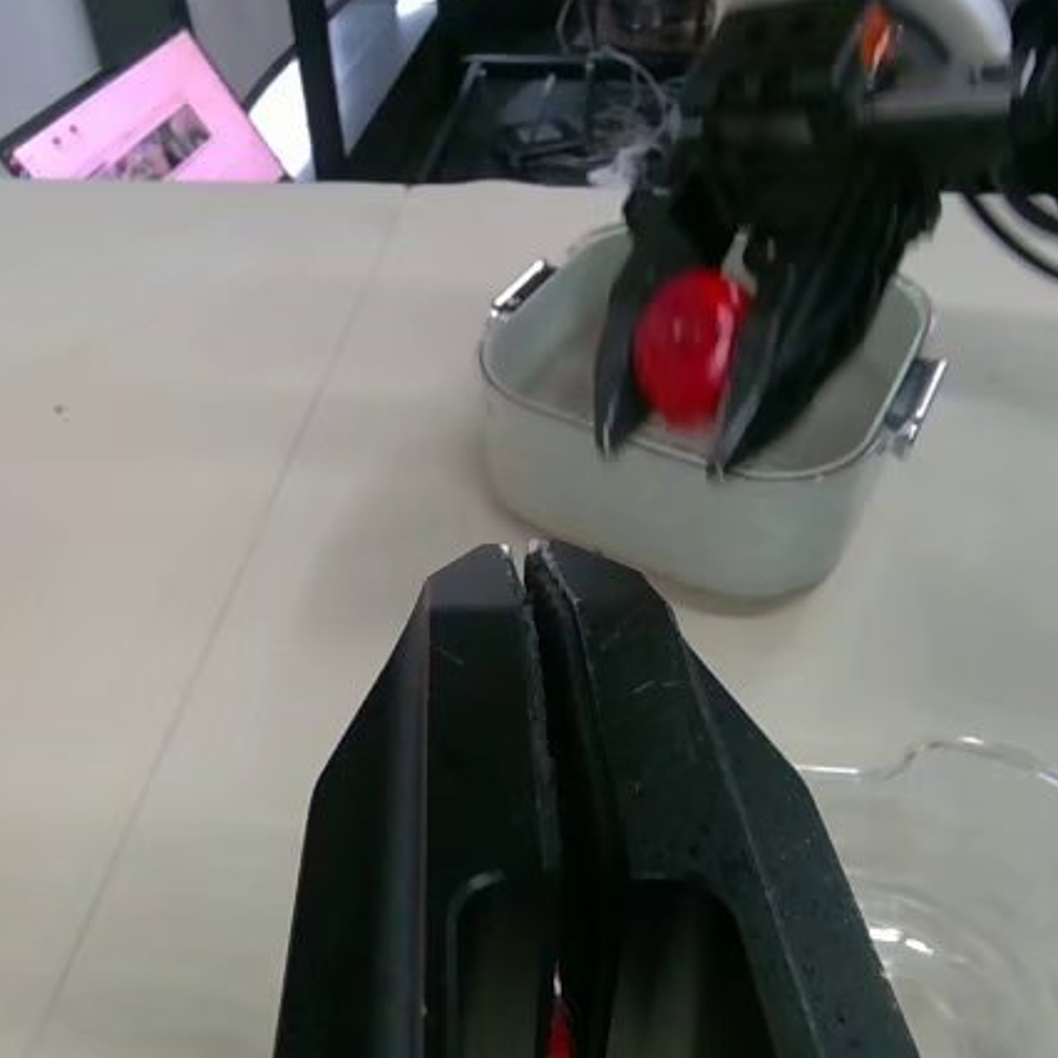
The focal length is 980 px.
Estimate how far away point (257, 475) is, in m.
0.44
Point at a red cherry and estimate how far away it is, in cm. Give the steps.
Pixel: (684, 341)
Endpoints: (663, 418), (704, 270)
Apparent size = √((704 - 663)² + (418 - 270)²) = 154 px
Actual size ≈ 3.7 cm
Distance from the camera = focal length × actual size / apparent size = 980 × 3.7 / 154 = 23.5 cm
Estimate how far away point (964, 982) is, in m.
0.26
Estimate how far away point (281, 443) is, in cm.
45.2
